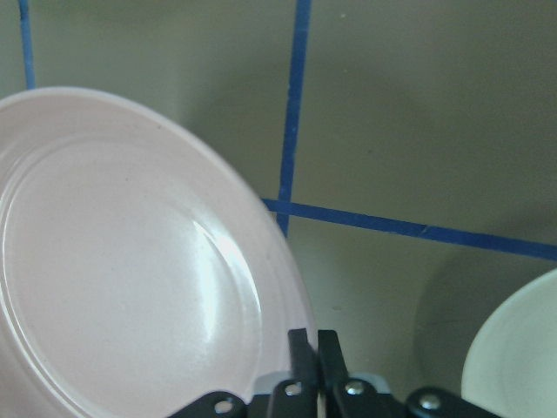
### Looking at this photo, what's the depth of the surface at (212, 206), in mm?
Seen from the camera, the surface at (212, 206) lies at a depth of 167 mm.

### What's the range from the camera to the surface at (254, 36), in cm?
From where the picture was taken, the surface at (254, 36) is about 27.4 cm away.

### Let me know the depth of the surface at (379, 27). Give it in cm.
Seen from the camera, the surface at (379, 27) lies at a depth of 24.6 cm.

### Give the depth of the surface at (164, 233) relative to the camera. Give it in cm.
Seen from the camera, the surface at (164, 233) lies at a depth of 18.0 cm.

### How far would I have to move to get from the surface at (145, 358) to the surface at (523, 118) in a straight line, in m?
The surface at (523, 118) lies at a distance from the surface at (145, 358) of about 0.243 m.

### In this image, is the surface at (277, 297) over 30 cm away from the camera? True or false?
false

